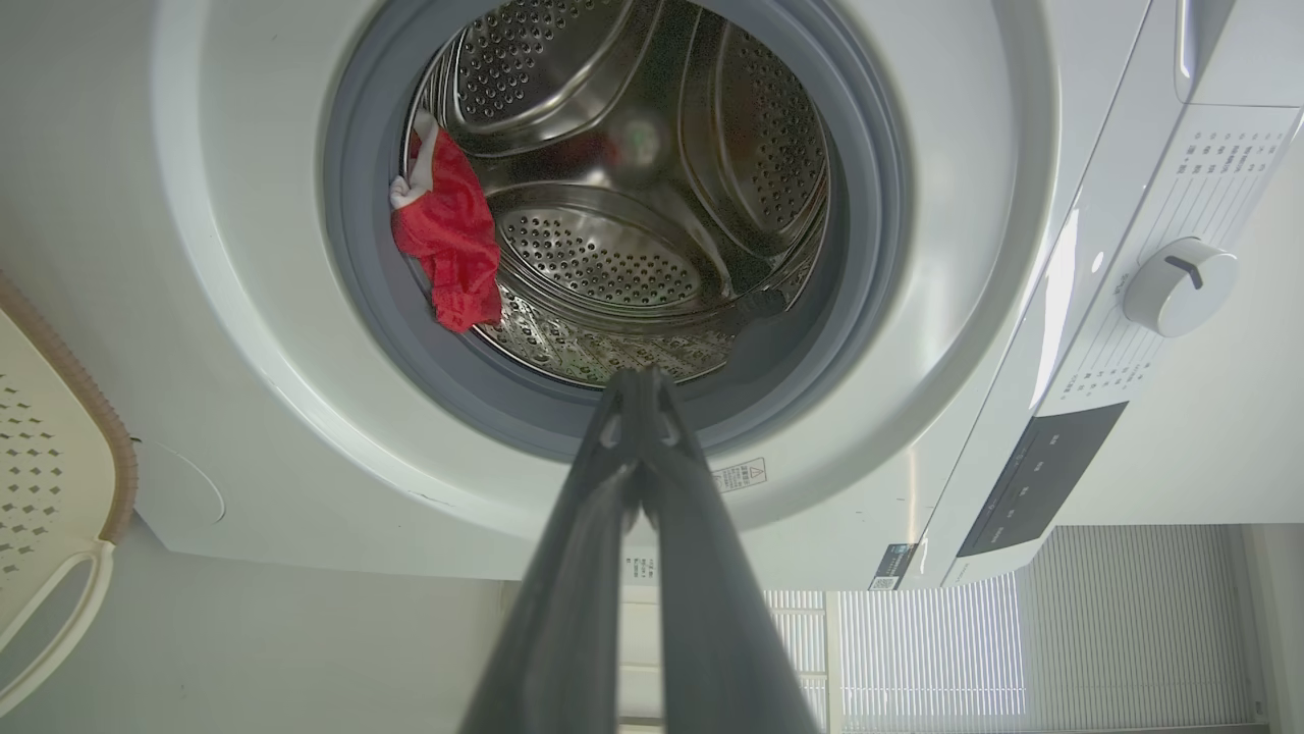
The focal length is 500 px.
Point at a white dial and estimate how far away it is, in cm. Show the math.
Pixel: (1184, 281)
Opposite edges: (1157, 333), (1202, 242)
Span in the image = sqrt((1202 - 1157)^2 + (333 - 242)^2) = 102 px
Actual span: about 5.6 cm
Depth = focal length * actual span / span in the image = 500 * 5.6 / 102 = 27.5 cm
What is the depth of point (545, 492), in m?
0.43
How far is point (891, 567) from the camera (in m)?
0.43
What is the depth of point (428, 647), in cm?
108.6
